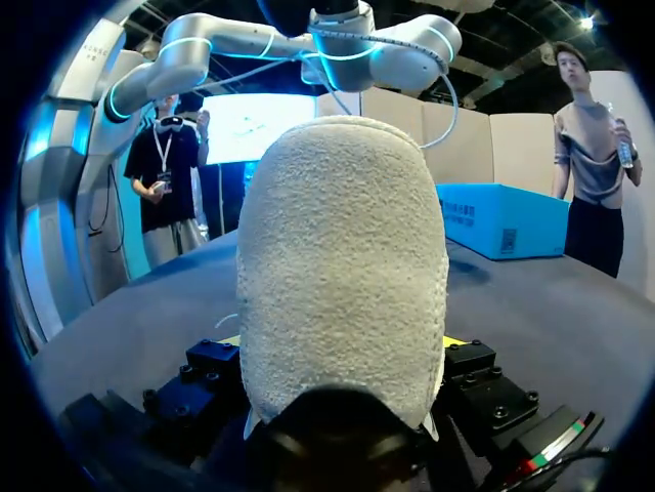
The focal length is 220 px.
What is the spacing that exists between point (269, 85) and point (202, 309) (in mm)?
4862

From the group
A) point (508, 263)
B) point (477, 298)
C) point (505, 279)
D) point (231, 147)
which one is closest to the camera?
point (477, 298)

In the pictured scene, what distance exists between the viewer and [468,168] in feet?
5.840

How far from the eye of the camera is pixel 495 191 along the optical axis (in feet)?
0.998

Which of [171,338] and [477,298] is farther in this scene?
[477,298]

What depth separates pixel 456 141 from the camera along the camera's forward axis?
1720mm

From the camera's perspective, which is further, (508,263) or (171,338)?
(508,263)

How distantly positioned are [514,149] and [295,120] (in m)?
2.136

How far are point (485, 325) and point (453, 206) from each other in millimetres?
385

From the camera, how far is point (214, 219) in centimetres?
175.9

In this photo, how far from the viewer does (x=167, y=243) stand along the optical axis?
892 mm

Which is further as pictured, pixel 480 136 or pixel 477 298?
pixel 480 136

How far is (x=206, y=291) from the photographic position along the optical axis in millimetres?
231

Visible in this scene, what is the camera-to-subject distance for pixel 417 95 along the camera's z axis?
396.6 cm

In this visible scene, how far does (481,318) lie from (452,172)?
6.799 ft

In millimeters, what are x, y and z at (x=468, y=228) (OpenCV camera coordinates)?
(277, -53, 412)

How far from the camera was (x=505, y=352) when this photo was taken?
0.393 feet

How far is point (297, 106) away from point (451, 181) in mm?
1614

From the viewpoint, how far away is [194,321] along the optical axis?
0.168 m

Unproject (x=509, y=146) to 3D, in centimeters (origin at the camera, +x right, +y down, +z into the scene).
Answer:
(169.6, -107.6, 148.9)

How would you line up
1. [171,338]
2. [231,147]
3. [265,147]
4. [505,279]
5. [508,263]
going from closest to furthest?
[171,338]
[505,279]
[508,263]
[231,147]
[265,147]

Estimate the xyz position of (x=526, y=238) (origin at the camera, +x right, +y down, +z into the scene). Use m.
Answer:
(0.375, -0.028, 0.317)

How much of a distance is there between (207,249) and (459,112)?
2406mm
